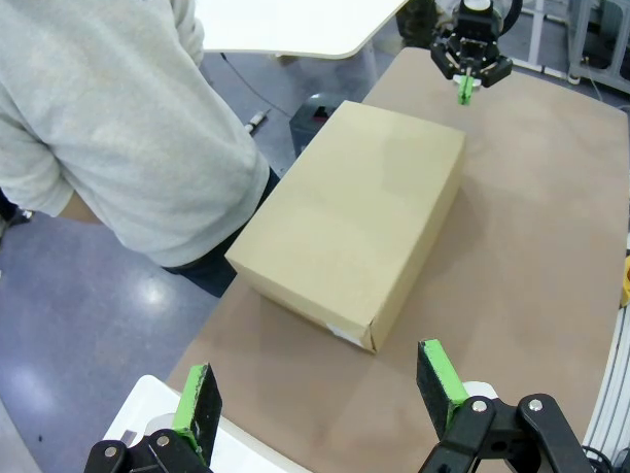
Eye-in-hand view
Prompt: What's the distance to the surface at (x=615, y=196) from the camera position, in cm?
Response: about 53.3 centimeters

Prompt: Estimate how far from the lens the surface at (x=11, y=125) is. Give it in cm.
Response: about 37.4 centimeters

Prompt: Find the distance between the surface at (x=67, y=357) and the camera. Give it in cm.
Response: about 169.0 centimeters

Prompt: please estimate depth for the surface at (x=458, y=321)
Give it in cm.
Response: about 49.9 centimeters

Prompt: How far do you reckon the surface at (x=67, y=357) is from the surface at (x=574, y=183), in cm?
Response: about 230.1 centimeters

